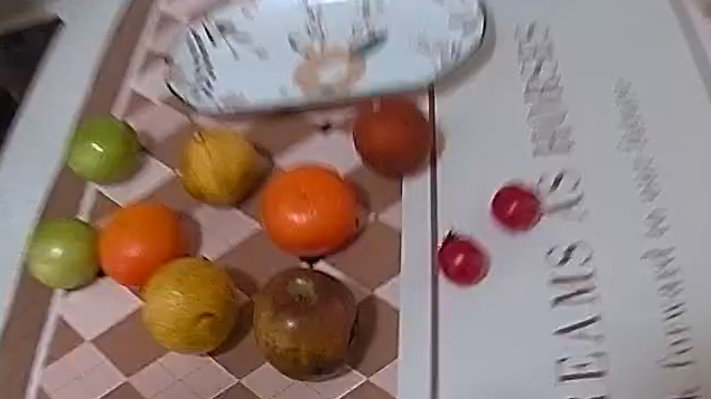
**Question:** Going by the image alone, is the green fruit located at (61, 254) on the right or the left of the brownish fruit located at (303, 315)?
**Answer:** left

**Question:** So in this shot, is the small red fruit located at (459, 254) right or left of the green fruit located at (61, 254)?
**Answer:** right

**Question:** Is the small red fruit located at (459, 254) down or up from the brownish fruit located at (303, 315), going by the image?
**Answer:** up

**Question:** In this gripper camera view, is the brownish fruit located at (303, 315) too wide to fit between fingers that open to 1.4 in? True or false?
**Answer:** true

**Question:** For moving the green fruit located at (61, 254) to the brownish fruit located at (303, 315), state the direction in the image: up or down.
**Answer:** down

